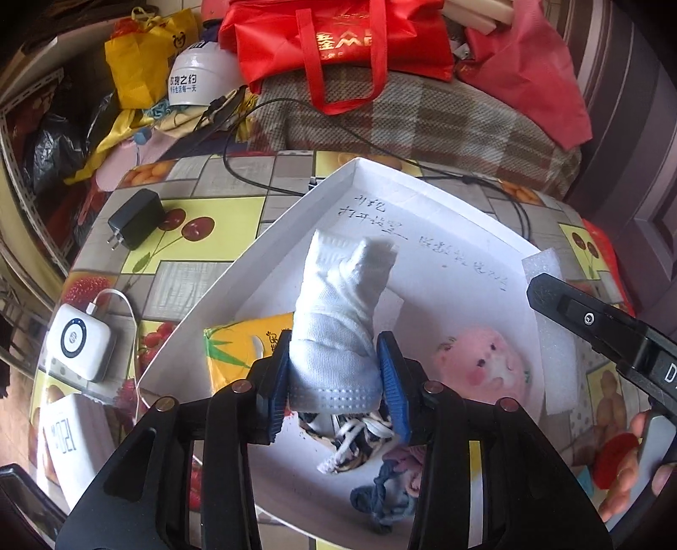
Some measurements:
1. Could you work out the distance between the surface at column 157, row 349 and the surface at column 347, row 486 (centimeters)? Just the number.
18.3
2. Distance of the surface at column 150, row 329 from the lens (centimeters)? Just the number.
18.7
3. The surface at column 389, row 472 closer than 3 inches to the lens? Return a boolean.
false
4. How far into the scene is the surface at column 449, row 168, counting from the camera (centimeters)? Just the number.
37.3
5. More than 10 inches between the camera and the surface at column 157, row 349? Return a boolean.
false
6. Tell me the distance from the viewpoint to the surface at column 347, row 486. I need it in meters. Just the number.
0.132
